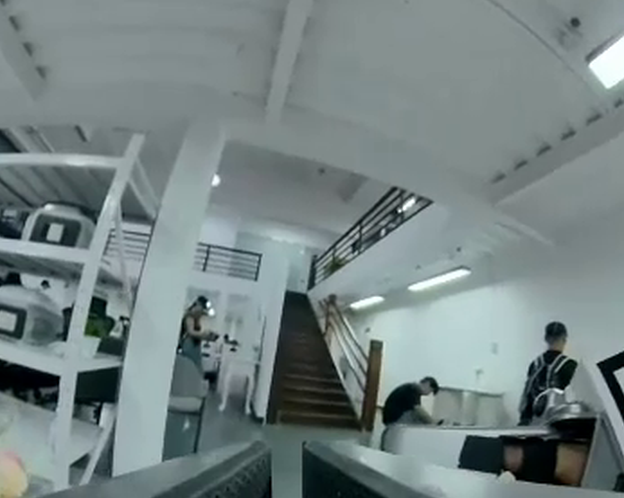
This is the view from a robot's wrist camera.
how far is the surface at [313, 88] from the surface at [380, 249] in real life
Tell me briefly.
roughly 9.2 ft
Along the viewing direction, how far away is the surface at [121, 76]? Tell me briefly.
It's 5.3 ft away.
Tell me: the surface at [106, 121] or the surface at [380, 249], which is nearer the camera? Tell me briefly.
The surface at [106, 121], by the look of it.
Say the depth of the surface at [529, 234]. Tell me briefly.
Maybe 8.2 ft.
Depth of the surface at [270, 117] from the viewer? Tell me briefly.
Its depth is about 6.1 ft.
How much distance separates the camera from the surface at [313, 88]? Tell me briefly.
It's 5.9 ft away.
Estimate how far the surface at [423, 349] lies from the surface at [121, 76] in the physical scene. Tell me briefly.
Estimated: 16.7 ft.
